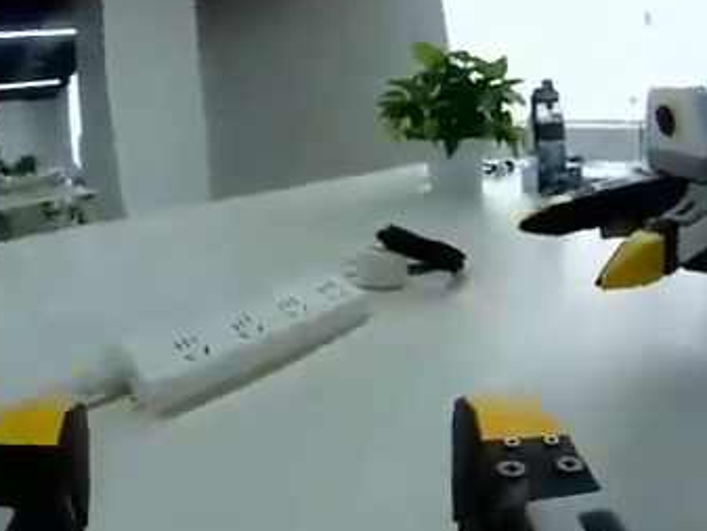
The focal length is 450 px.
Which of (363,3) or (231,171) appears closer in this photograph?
(363,3)

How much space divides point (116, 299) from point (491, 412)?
43.9 cm

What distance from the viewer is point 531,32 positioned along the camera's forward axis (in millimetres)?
2039

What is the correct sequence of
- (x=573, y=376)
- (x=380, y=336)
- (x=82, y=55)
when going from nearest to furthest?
(x=573, y=376) → (x=380, y=336) → (x=82, y=55)

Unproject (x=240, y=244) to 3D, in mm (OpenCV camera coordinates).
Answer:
(-171, -31, 659)

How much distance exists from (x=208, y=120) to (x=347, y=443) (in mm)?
4062

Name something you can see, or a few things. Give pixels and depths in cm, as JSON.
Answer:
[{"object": "desk", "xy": [282, 513], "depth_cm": 17.5}]

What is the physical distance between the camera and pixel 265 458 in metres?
0.21

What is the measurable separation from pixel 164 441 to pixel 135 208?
9.131ft

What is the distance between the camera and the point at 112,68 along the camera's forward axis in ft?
7.53

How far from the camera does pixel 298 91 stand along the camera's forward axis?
10.010 feet

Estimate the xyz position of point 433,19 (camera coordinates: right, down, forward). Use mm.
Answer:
(530, -1399, 2306)

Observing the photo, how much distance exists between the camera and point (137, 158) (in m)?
2.57

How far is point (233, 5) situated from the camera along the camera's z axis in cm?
318.3

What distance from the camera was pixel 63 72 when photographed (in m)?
3.89

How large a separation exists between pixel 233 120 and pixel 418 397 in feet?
12.15

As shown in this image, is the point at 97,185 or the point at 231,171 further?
the point at 231,171

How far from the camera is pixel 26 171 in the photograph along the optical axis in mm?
3776
